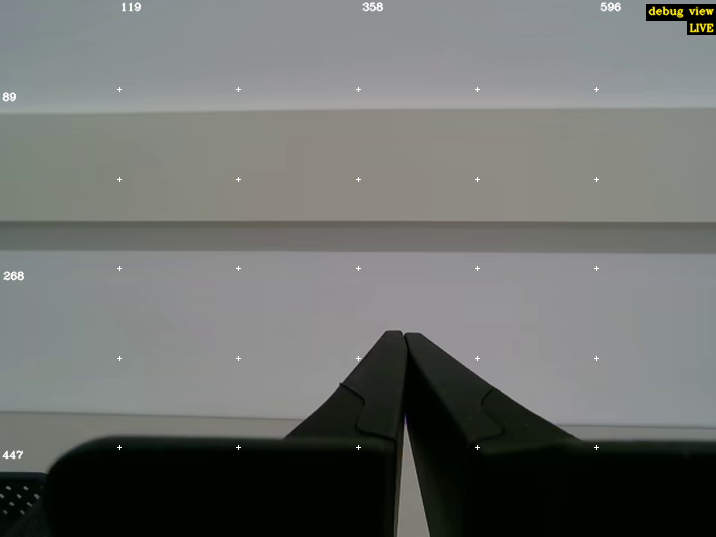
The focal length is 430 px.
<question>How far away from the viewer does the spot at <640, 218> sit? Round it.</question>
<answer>around 47 cm</answer>
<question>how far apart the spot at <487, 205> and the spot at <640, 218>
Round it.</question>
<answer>around 17 cm</answer>
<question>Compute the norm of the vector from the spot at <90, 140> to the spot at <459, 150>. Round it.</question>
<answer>around 41 cm</answer>
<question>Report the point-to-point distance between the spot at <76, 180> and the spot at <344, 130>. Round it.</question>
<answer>around 32 cm</answer>
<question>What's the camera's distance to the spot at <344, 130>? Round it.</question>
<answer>around 46 cm</answer>
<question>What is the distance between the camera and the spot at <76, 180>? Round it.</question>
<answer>around 49 cm</answer>
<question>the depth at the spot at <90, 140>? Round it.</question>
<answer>around 48 cm</answer>
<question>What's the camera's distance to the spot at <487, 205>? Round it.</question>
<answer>around 48 cm</answer>
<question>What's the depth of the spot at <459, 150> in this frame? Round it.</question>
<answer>around 46 cm</answer>
